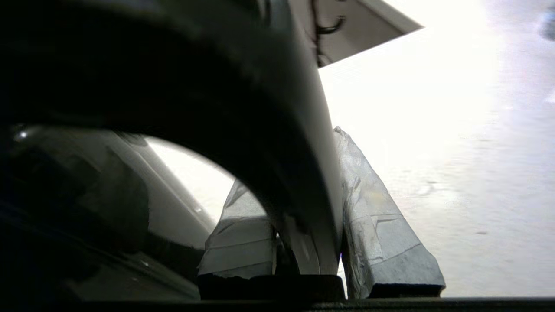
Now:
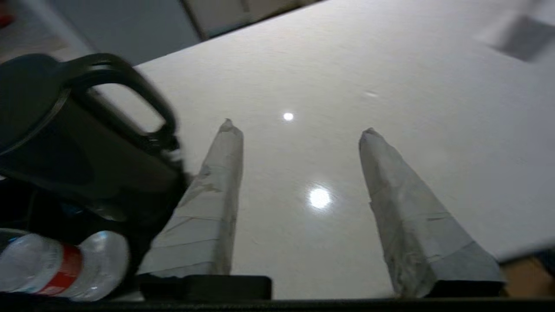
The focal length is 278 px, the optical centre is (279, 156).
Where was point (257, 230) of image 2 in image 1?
out of view
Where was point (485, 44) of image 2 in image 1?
out of view
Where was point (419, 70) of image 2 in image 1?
[486, 152]
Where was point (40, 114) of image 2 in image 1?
out of view
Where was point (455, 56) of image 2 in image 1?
[527, 130]
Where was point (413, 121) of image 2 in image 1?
[505, 231]
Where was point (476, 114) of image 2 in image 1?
out of view
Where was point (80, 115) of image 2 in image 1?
out of view
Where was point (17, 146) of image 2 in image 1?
out of view
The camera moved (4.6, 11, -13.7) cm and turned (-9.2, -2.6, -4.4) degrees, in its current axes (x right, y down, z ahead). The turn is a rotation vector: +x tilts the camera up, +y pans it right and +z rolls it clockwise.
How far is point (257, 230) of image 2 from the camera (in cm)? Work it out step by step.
Match in image 1: out of view, so can't triangulate
Depth by eye ≈ 40.5 cm
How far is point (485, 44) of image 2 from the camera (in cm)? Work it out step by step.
Match in image 1: out of view, so can't triangulate
Depth by eye ≈ 48.4 cm
